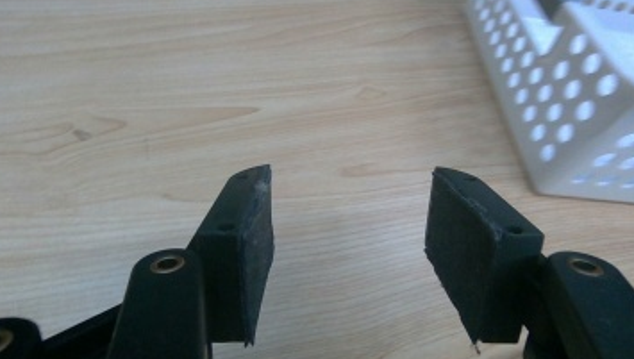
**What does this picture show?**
A black two-fingered gripper is held open over a light wood-grain surface, with part of a white perforated basket at the upper right.

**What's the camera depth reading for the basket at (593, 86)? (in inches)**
7.1 inches

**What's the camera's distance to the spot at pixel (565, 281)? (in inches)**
2.6 inches

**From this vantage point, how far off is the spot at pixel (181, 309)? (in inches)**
2.4 inches

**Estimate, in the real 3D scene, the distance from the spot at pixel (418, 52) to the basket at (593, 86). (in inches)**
4.9 inches

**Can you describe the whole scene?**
The camera looks past two dark gripper fingers that are spread apart with nothing between them. Below them is a pale surface with a wood grain, mostly bare. A white plastic basket with rows of round holes is partly visible in the upper right corner.

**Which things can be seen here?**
A black gripper, a white basket with holes, and a wood-grain surface.

